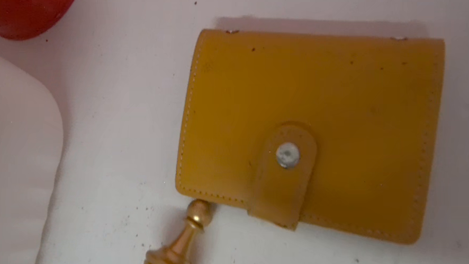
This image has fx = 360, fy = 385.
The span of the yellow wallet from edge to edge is one hundred six millimetres.
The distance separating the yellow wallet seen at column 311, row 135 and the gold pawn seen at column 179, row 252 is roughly seventy-seven millimetres.
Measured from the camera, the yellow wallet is one hundred fifty millimetres away.
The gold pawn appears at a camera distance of one hundred sixty-five millimetres.
